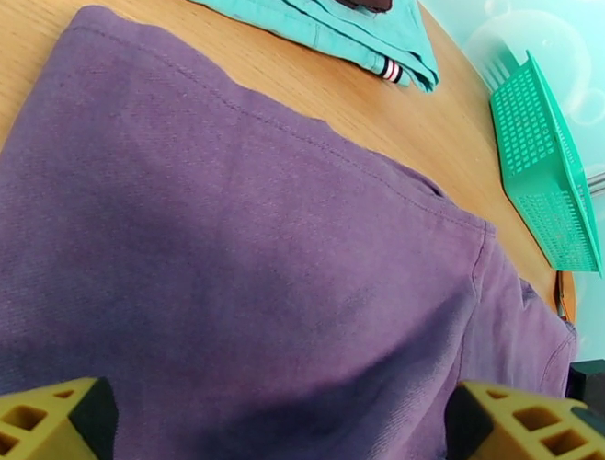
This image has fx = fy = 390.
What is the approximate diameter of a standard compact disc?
A standard compact disc is approximately 12 centimetres in diameter.
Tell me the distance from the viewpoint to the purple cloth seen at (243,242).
approx. 16.6cm
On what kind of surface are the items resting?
The items are resting on a light brown surface with a wood grain.
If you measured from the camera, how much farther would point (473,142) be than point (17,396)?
approx. 34.5cm
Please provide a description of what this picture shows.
A large purple garment or cloth lies spread in front of two yellow and black gripper fingers, with folded turquoise fabric and a green perforated plastic basket farther back.
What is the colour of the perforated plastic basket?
Green
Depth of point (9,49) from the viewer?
approx. 11.3cm
